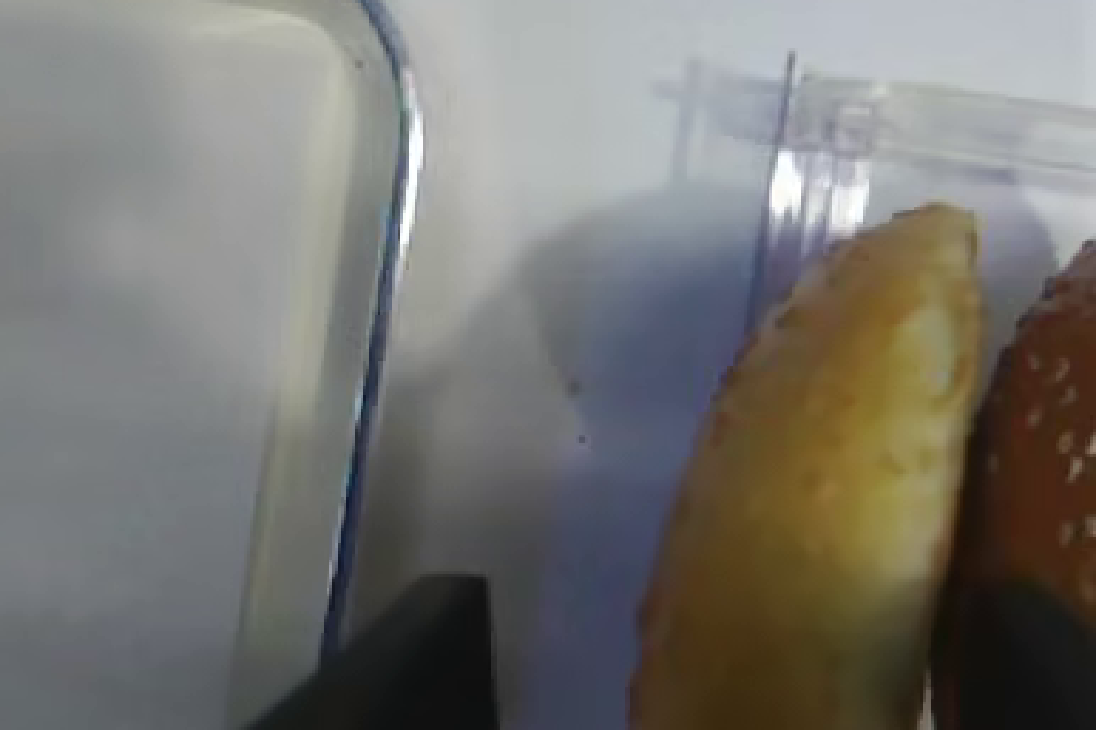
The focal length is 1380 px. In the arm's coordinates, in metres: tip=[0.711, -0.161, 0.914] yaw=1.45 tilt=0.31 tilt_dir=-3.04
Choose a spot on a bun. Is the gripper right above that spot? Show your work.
Bun: pixel (785, 617)
Where the gripper would land: (738, 636)
Gap right in the image ≈ 0.004 m
Gap up in the image ≈ 0.002 m
Image right, in the arm's axes = (cos(yaw), sin(yaw)) = (cos(1.45), sin(1.45)) = (0.121, 0.993)
Image up, in the arm's axes = (-sin(yaw), cos(yaw)) = (-0.993, 0.121)
Move = gap right * image right + gap up * image up = 0.004 * (0.121, 0.993) + 0.002 * (-0.993, 0.121) = (-0.002, 0.004) m
Goal = tip + move = (0.711, -0.161) + (-0.002, 0.004) = (0.709, -0.157) m
Distance to move = sqrt((-0.002)^2 + 0.004^2) = 0.004 m
Lined up (within 0.02 m)? 0.004 < 0.02, so yes
